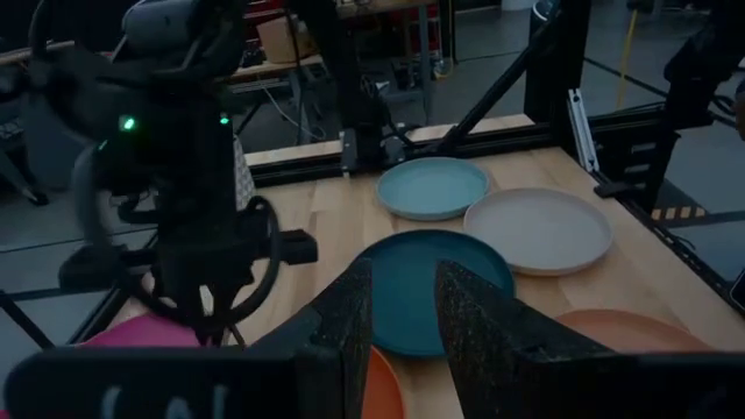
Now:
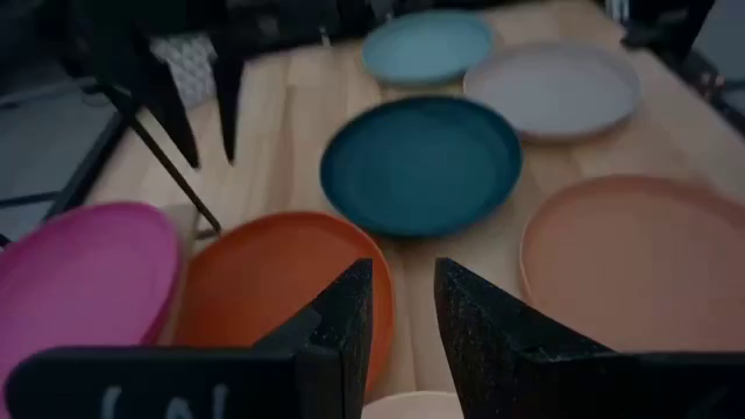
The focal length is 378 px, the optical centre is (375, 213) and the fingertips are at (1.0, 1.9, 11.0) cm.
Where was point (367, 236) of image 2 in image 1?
[382, 358]
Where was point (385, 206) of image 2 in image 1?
[398, 328]
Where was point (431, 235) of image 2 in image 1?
[439, 356]
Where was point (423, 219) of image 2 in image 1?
[430, 342]
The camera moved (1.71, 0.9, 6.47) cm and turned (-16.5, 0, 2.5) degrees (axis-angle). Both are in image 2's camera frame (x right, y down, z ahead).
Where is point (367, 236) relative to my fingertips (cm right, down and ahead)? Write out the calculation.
Same point in image 1: (382, 358)
Lens distortion: small
With the camera's turn undone = (382, 358) rotated by (16.5, 0, -2.5) degrees = (385, 242)
Parallax in x = 385 - 367 = 18 px
Pixels from centre = 385 - 375 = 10 px
Depth = (focal length * move right - pixels from centre * move ahead) / parallax = (378 * 1.71 - 10 * 6.47) / 18 = (646.38 - 64.7) / 18 = 581.68 / 18 = 32.3 cm
Right of the camera = (x - centre x) * depth / focal length = (367 - 375) * 32.3 / 378 = -0.7 cm
Down from the camera = (y - centre y) * depth / focal length = (236 - 213) * 32.3 / 378 = 2.0 cm
Offset = (right, down, depth) - fingertips = (-0.7, 2.0, 32.3) - (1.0, 1.9, 11.0) = (-1.7, 0.1, 21.3) cm
Between the fingers? no
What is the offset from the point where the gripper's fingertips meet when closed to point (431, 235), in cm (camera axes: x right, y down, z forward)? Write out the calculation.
Same point in image 1: (439, 356)
Lens distortion: small
With the camera's turn undone = (439, 356) rotated by (16.5, 0, -2.5) degrees = (439, 238)
Parallax in x = 439 - 431 = 8 px, too small to triangulate
Depth ≈ 32.0 cm
Right of the camera = (x - centre x) * depth / focal length = (431 - 375) * 32.0 / 378 = 4.7 cm
Down from the camera = (y - centre y) * depth / focal length = (235 - 213) * 32.0 / 378 = 1.9 cm
Offset = (right, down, depth) - fingertips = (4.7, 1.9, 32.0) - (1.0, 1.9, 11.0) = (3.7, 0.0, 21.0) cm
Between the fingers? no
